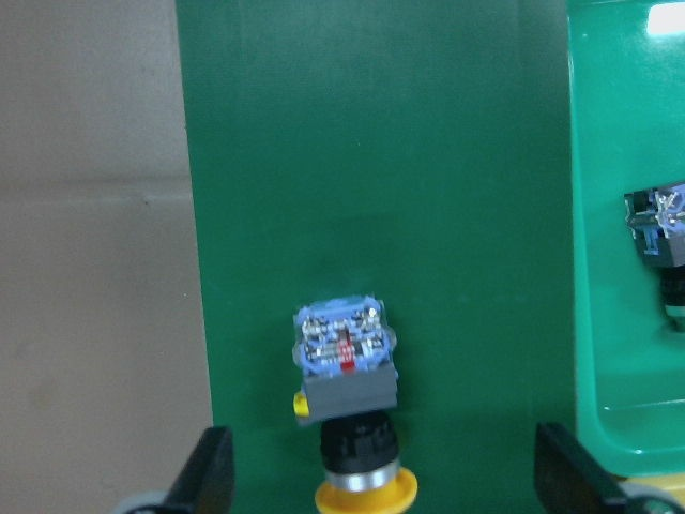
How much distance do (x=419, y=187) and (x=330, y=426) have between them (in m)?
0.095

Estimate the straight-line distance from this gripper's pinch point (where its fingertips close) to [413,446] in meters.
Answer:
0.047

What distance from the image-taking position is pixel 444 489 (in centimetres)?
20.2

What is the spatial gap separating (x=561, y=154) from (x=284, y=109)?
0.108 m

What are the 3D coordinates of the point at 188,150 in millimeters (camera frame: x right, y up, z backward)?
(-61, 40, -189)

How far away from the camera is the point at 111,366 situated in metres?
0.270

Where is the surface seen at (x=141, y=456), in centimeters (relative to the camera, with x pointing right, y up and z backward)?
(-11.5, -11.3, -27.3)

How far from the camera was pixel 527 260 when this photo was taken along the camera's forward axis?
0.195m

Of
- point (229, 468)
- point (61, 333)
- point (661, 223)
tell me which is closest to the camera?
point (229, 468)

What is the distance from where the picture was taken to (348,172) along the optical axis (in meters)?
0.191

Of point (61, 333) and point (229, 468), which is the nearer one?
point (229, 468)

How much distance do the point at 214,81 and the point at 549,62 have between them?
12.8 cm

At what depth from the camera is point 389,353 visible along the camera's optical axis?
0.178m

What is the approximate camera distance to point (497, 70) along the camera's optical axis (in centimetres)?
18.9

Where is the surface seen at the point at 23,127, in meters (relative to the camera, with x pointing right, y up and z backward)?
(-0.172, 0.066, -0.260)

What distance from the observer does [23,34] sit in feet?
0.840

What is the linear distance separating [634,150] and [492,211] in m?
0.123

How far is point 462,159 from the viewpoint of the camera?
0.191 meters

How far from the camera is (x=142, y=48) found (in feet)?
0.843

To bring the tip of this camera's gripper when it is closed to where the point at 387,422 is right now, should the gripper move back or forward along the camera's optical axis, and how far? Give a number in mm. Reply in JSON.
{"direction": "forward", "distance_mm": 20}

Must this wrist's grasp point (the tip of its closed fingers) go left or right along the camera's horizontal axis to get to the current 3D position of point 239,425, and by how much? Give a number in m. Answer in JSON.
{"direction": "left", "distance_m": 0.055}

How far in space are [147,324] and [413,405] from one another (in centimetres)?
15.4

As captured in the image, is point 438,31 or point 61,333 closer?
point 438,31

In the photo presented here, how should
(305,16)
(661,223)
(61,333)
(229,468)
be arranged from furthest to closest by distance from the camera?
(61,333)
(661,223)
(305,16)
(229,468)

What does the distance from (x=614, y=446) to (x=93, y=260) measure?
0.285 m

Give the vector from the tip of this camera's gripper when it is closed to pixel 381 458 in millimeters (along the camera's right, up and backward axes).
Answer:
(1, -11, -12)
